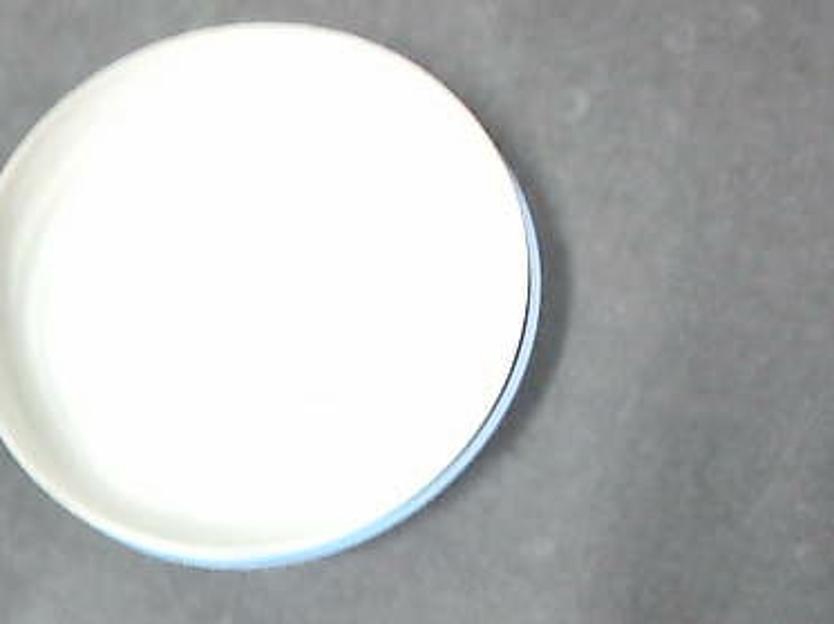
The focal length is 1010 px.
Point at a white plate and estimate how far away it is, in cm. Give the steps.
Location: (251, 276)
Opposite edges: (22, 467), (476, 126)
Apparent span = sqrt((476 - 22)**2 + (467 - 126)**2) = 568 px
Physical span ~ 20.5 cm
Distance = focal length * physical span / apparent span = 1010 * 20.5 / 568 = 36.5 cm
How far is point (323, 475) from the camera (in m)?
0.358
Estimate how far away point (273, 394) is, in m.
0.373
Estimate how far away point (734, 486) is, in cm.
33.3
